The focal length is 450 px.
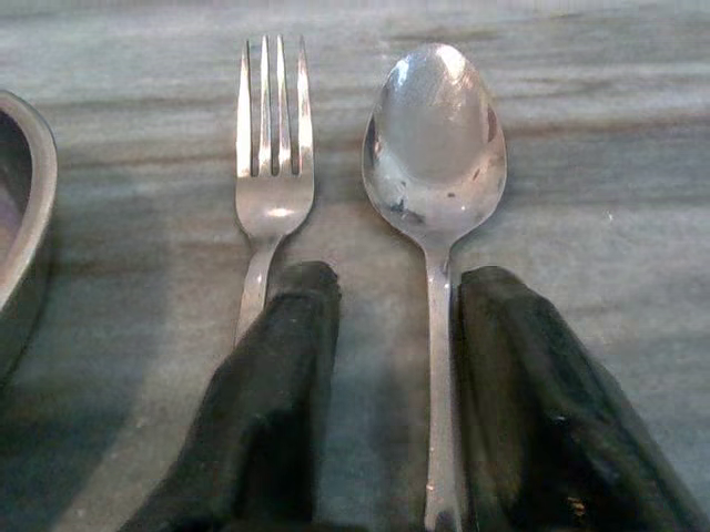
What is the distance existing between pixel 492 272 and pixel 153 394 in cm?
7.6

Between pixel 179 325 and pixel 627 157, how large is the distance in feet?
0.417

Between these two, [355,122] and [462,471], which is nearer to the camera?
[462,471]

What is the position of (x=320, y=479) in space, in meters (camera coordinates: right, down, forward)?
(-0.006, 0.039, 0.078)

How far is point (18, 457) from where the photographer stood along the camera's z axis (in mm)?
83

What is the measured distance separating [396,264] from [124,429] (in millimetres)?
66

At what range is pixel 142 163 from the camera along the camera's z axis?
0.436 ft

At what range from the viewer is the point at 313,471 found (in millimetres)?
76

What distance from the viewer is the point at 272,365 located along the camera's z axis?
0.233ft

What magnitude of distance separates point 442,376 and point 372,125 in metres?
0.077

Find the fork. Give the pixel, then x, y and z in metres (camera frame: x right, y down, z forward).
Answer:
[269,166], at (-0.024, -0.026, 0.126)

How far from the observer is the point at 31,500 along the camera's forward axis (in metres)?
0.078

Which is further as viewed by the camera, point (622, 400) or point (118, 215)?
point (118, 215)

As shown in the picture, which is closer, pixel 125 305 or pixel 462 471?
pixel 462 471

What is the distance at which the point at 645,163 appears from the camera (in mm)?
124

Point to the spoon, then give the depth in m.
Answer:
(435, 145), 0.125 m

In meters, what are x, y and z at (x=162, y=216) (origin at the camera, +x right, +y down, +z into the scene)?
(-0.051, -0.011, 0.119)

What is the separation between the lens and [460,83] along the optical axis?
0.129 metres

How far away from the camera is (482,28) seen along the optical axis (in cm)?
17.5
